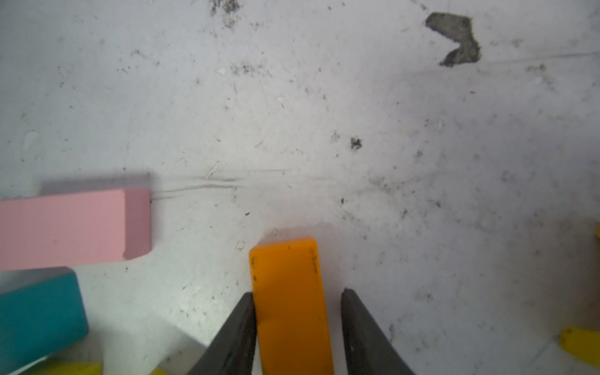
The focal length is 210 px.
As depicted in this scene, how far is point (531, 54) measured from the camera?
0.347 feet

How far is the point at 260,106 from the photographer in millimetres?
107

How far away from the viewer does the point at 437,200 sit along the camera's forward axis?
0.331ft

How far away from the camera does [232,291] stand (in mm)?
100

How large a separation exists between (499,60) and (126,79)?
192 millimetres

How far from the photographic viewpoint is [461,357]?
9.5 cm

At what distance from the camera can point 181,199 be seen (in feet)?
0.343

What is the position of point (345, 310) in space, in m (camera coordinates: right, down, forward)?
(0.020, 0.050, 0.087)

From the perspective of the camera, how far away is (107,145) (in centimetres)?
10.8

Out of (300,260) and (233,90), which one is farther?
(233,90)

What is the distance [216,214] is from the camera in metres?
0.103

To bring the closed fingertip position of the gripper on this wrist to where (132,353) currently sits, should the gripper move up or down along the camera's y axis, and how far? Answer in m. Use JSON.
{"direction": "down", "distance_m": 0.025}

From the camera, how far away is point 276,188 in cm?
10.4

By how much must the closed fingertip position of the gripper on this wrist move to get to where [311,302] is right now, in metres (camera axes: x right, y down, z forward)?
(0.007, -0.005, -0.010)

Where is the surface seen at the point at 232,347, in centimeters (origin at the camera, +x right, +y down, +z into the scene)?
(-2.0, 4.8, 6.5)

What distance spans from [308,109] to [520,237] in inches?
4.53

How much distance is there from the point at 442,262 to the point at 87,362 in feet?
0.564

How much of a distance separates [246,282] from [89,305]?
3.02 inches

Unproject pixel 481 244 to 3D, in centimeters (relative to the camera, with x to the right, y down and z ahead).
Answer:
(8.7, 2.8, 9.9)

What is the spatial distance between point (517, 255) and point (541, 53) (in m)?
0.095

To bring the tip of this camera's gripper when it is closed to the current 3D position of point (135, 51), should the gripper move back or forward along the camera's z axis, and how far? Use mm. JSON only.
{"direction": "forward", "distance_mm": 18}

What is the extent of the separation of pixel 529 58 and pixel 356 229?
0.119 meters

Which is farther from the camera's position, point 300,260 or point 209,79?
point 209,79

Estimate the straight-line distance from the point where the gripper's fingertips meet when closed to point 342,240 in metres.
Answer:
0.034
